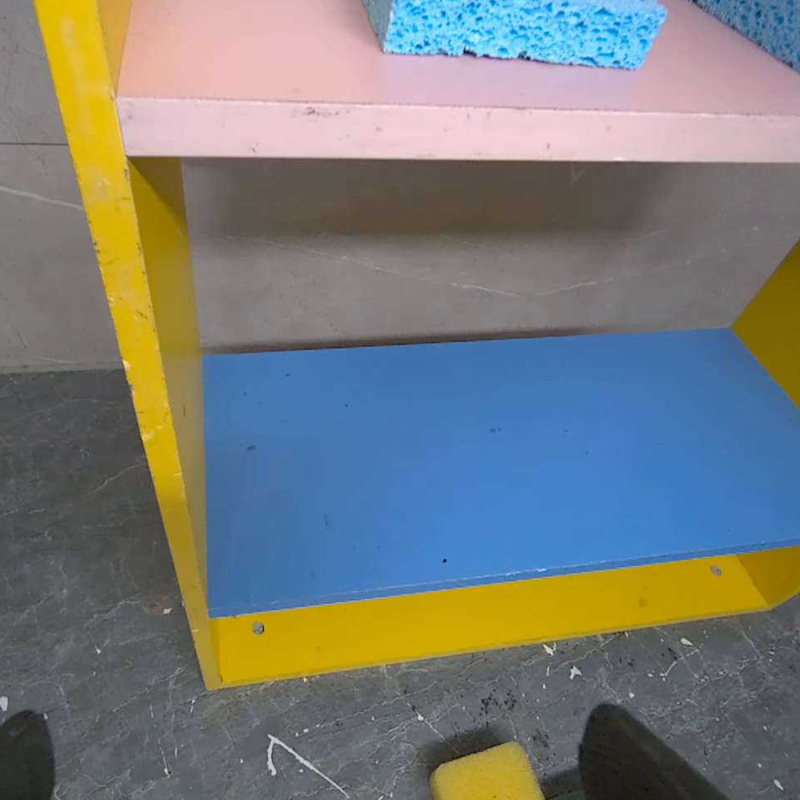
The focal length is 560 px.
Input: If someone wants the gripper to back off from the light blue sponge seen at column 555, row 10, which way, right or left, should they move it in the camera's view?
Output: left
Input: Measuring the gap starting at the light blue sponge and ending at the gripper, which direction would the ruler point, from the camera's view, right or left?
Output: left
